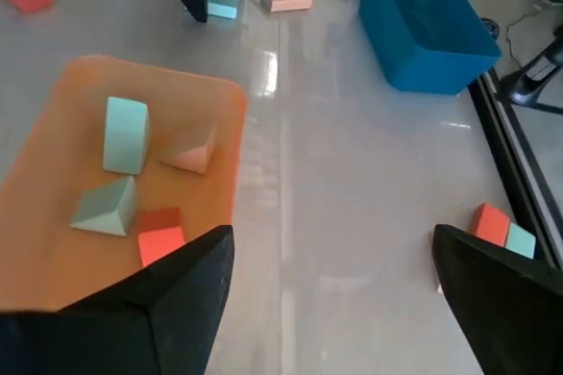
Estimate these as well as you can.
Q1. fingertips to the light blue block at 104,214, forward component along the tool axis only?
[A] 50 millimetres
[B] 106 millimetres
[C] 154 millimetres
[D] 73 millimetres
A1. [B]

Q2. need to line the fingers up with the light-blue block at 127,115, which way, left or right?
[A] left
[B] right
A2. [A]

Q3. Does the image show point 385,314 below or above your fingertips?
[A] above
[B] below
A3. [B]

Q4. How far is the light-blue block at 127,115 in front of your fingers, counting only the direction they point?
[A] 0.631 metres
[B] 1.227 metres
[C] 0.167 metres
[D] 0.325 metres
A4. [C]

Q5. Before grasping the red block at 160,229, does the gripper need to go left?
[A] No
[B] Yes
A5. [B]

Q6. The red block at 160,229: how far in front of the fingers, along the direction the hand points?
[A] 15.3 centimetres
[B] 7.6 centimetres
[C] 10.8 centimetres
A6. [C]

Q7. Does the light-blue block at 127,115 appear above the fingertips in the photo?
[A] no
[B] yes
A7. [B]

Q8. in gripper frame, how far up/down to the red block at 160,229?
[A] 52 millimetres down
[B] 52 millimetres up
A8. [A]

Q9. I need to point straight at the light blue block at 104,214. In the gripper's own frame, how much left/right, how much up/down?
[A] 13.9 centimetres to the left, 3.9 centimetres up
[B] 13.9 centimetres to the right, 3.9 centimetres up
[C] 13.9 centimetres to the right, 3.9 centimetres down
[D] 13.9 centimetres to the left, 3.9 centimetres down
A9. [D]

